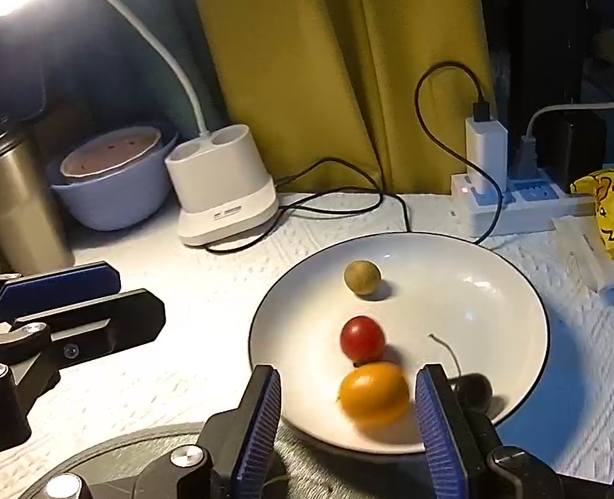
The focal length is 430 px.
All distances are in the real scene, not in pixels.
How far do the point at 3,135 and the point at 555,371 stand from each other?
45.8cm

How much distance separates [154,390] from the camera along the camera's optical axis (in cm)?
26.2

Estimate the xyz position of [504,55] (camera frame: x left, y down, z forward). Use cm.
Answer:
(-18.8, -19.3, 35.7)

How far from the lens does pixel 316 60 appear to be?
13.63 inches

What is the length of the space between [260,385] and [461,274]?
0.209 meters

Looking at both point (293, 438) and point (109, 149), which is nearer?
point (293, 438)

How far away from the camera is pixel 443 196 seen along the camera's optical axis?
1.321ft

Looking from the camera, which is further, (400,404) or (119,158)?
(119,158)

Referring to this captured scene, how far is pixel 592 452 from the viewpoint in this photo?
16.8 centimetres

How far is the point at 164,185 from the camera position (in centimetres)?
44.0

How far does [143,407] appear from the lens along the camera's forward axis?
0.826 ft

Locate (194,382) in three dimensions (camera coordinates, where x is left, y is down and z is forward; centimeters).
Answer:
(7.5, 8.6, 26.5)

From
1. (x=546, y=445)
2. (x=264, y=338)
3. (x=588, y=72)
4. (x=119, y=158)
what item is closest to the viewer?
(x=546, y=445)

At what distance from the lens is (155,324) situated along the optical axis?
0.462 ft

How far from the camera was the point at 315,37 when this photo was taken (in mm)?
328

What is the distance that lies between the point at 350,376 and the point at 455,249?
0.428 feet

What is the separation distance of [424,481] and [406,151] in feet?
0.978

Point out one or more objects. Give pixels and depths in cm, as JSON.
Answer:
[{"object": "white desk lamp", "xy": [221, 197], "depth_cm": 42.0}, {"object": "power strip", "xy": [521, 201], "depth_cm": 32.4}, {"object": "white plate", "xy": [499, 288], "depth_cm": 25.6}]
